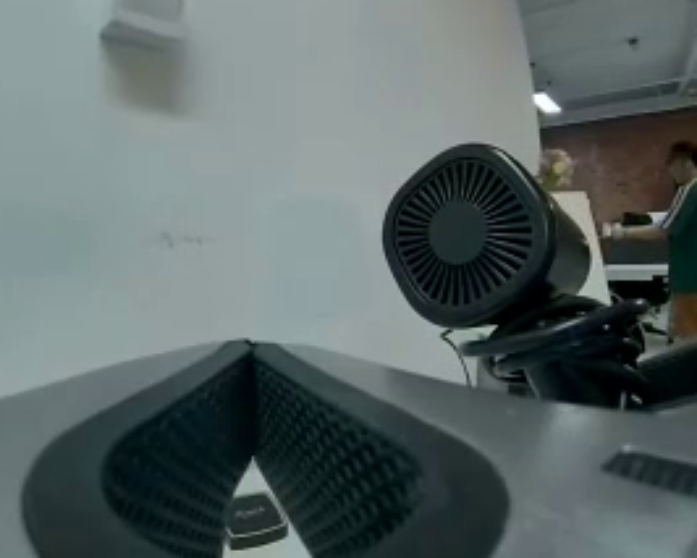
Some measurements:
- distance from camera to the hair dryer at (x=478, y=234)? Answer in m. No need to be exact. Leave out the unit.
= 0.15
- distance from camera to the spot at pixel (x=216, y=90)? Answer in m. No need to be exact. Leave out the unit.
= 0.42
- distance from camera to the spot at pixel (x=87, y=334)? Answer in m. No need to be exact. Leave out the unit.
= 0.35
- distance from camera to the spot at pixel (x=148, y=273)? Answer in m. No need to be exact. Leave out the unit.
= 0.39
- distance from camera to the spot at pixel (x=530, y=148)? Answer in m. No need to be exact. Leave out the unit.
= 1.66
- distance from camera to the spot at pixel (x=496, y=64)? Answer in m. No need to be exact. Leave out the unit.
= 1.30
